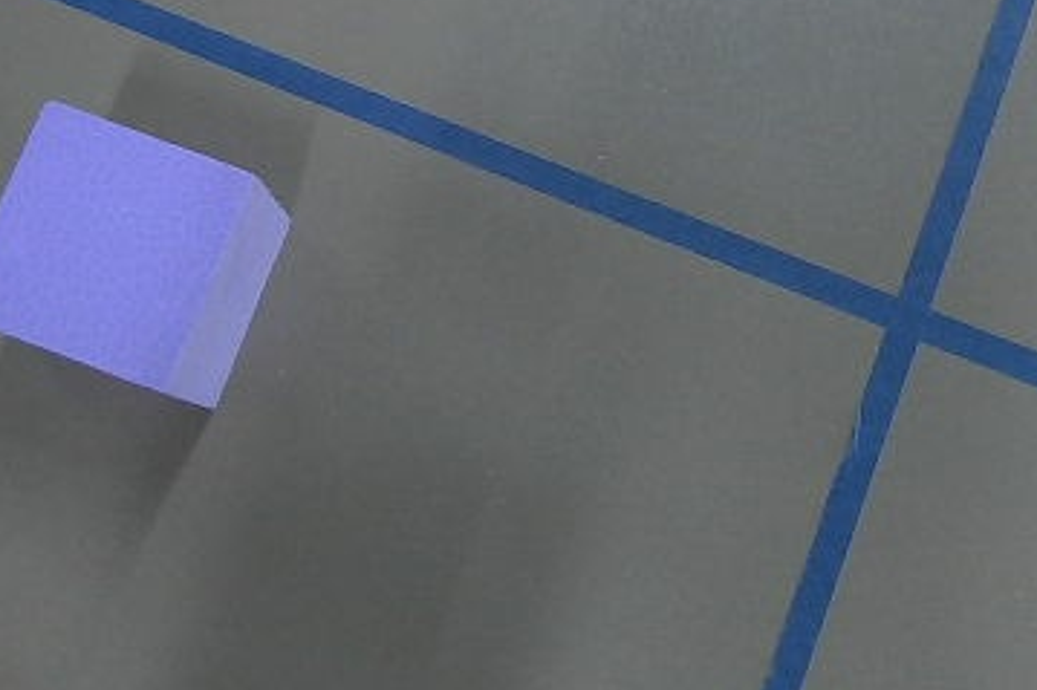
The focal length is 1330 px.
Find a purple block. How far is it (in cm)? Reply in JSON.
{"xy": [125, 255], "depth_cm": 34.7}
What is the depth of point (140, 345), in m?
0.342
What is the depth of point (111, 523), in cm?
39.0
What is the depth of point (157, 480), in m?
0.393
